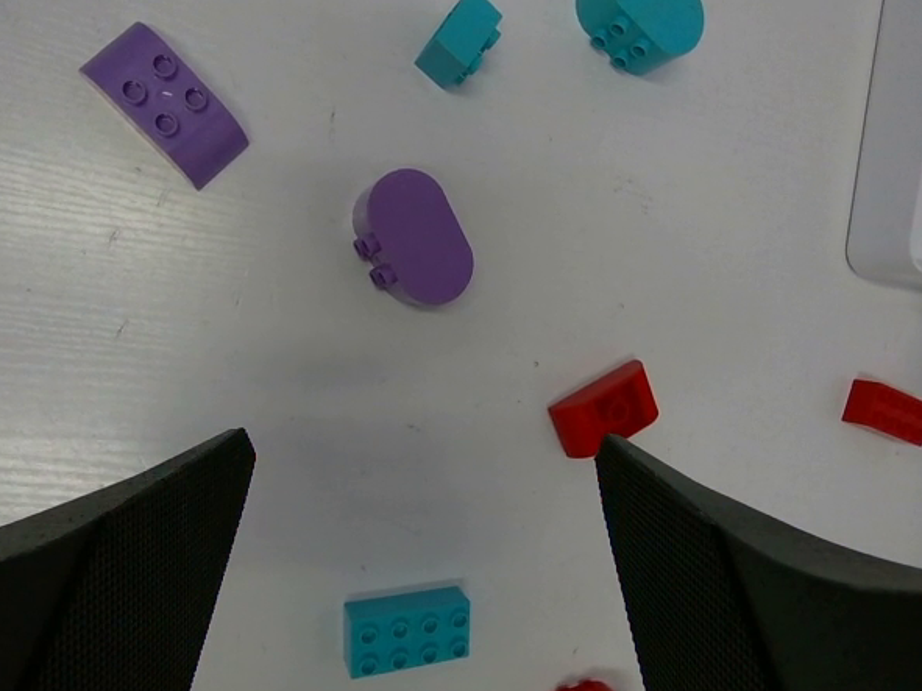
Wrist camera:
<question>Along the tool's pointing axis, how far past the tip is the teal brick located at x=404, y=630?</question>
<answer>1.1 centimeters</answer>
<question>If the hand keeps moving straight where it points, how far until the fingertips are level with the purple brick located at x=152, y=85?
[A] 7.8 centimeters [B] 30.6 centimeters [C] 60.6 centimeters [D] 15.5 centimeters</question>
<answer>[D] 15.5 centimeters</answer>
<question>Determine how far the end effector tips are from the purple curved lego located at x=411, y=239.
[A] 7.5 centimeters [B] 14.3 centimeters</question>
<answer>[B] 14.3 centimeters</answer>
